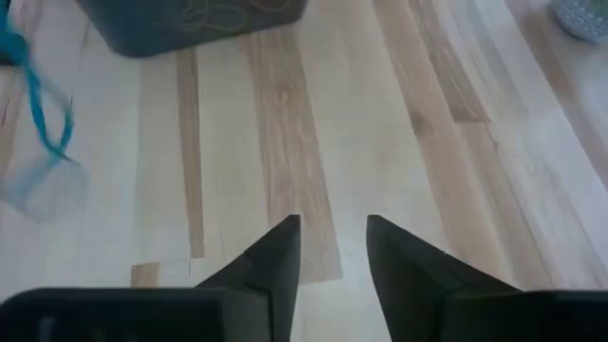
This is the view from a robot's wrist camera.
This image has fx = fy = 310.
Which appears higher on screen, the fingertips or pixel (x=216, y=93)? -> Pixel (x=216, y=93)
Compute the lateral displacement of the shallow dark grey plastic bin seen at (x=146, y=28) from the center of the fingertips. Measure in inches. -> Left 4.9 in
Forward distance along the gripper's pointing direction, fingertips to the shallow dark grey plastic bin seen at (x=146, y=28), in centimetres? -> 14.5 cm
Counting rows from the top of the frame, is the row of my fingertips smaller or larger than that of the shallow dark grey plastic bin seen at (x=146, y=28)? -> Larger
